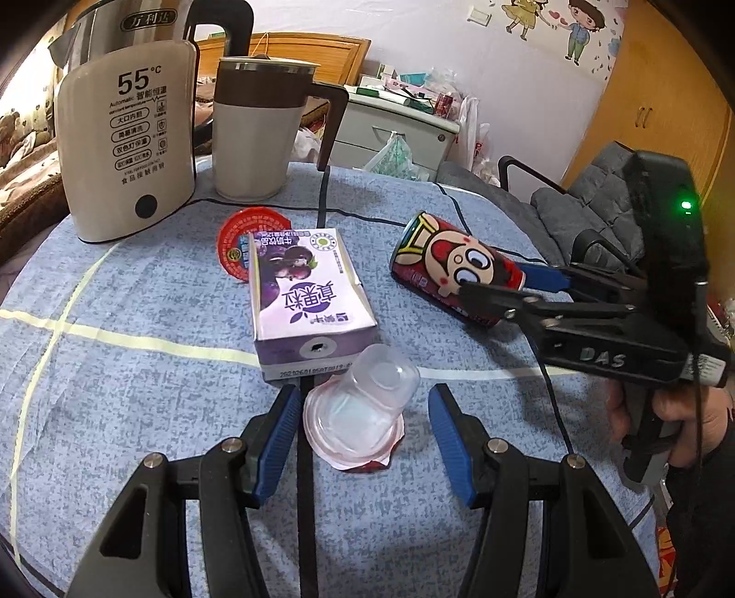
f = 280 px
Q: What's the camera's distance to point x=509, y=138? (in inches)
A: 37.3 in.
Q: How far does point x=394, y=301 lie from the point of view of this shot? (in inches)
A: 7.2 in.
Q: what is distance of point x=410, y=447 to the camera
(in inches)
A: 4.7 in.
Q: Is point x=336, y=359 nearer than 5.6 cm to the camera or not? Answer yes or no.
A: No.
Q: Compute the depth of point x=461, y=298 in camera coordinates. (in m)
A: 0.164 m.
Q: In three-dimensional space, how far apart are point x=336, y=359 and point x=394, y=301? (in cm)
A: 7.2 cm.
